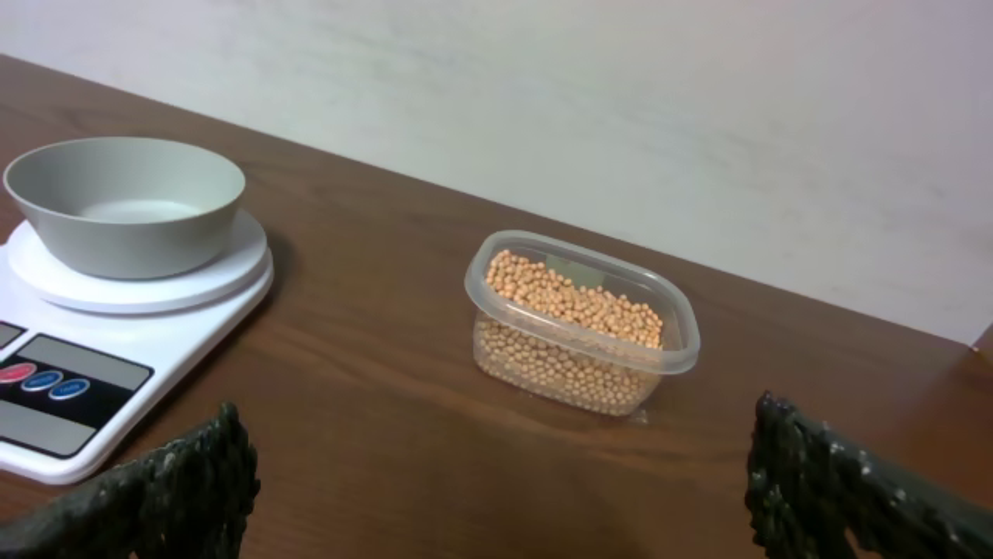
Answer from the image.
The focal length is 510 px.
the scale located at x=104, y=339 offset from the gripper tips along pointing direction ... 16.5 centimeters
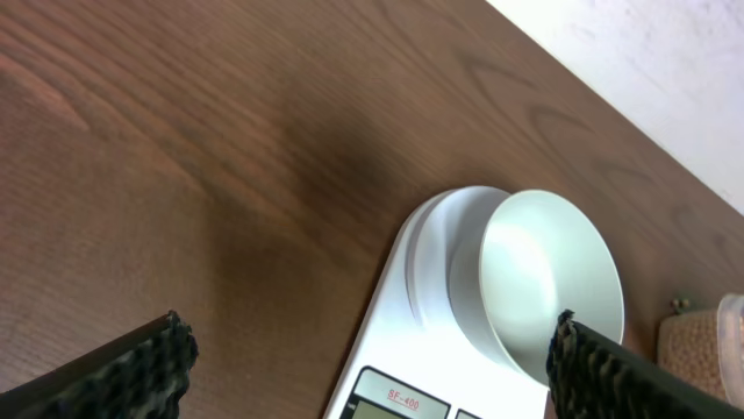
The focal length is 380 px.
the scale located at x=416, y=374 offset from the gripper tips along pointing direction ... 9.7 centimeters
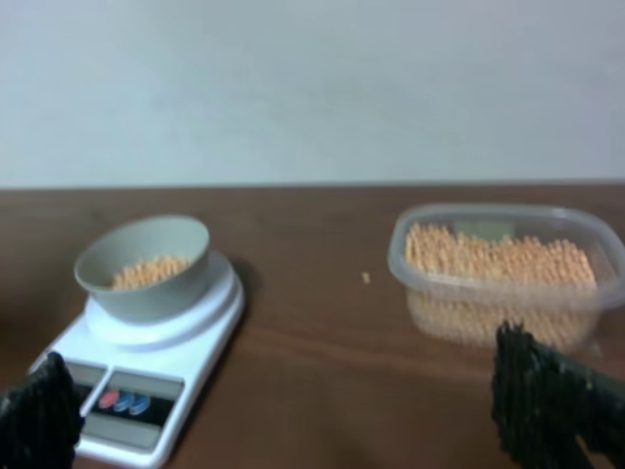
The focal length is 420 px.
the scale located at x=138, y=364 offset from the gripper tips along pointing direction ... 19.1 centimeters
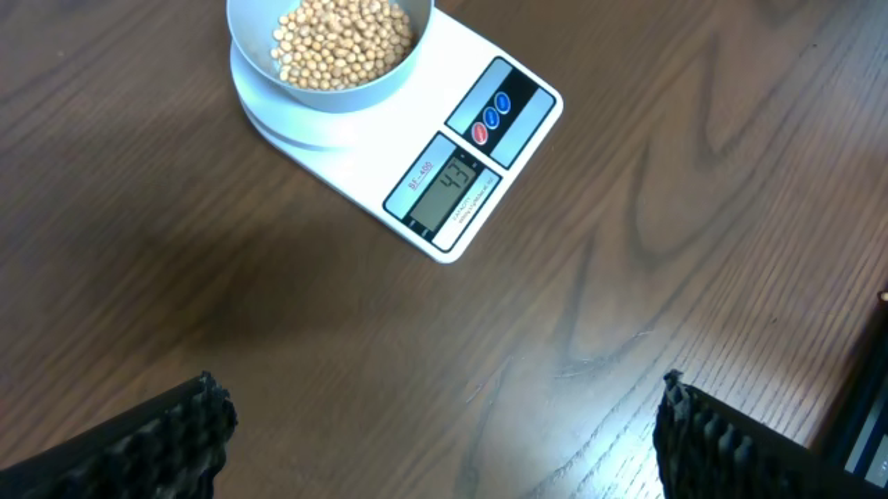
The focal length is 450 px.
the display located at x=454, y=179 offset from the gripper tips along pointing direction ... 22.7 centimeters
